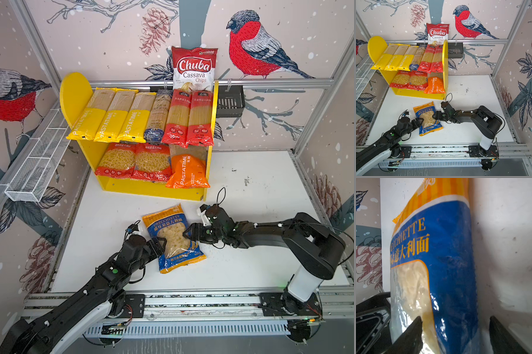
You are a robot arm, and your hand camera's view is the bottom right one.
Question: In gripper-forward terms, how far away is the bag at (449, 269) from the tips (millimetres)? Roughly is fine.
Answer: 10 millimeters.

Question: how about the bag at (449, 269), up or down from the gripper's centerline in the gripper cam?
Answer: Up.

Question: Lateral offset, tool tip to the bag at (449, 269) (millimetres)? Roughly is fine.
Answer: Left: 4 millimeters.

